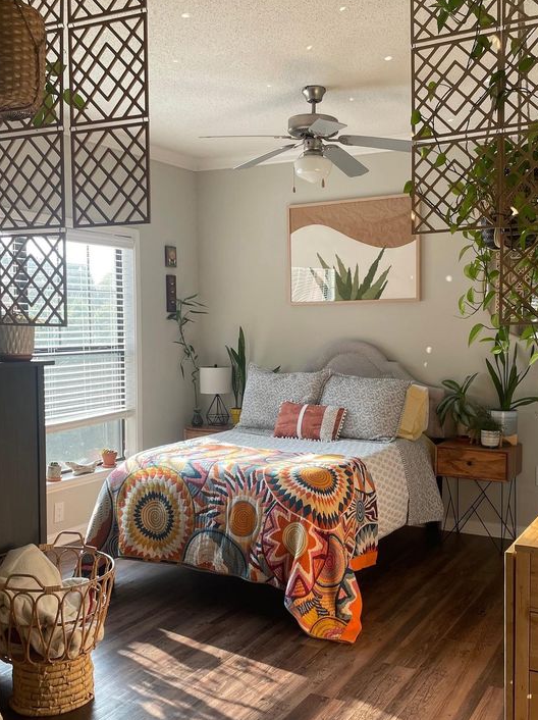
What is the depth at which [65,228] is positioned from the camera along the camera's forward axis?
259cm

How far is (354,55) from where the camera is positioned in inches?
155

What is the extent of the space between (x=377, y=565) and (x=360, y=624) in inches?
42.3

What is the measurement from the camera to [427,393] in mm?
5129

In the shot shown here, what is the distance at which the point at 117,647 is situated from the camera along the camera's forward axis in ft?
11.5

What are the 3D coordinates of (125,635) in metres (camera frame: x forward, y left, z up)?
(3.63, 0.65, -1.26)

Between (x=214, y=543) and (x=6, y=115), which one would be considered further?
(x=214, y=543)

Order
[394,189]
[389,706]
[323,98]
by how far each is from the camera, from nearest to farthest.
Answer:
[389,706], [323,98], [394,189]

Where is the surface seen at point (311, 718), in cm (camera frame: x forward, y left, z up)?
(284, -15, -130)

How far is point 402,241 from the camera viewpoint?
549cm

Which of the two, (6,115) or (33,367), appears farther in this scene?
(33,367)

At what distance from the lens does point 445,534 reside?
5.30 m

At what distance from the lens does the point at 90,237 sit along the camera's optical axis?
17.6 feet

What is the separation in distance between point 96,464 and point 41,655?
8.96 ft

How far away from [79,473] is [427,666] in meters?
2.87

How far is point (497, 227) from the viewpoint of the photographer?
245cm

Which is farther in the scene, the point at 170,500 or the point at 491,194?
the point at 170,500

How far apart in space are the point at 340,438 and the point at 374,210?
5.52 feet

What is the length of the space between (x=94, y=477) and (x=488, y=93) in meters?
3.87

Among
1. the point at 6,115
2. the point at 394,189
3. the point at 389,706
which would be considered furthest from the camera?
the point at 394,189

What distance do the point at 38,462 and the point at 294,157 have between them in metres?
3.43

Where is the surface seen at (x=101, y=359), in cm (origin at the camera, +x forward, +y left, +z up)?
(564, 118, 0)

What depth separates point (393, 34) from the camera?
3.63 m
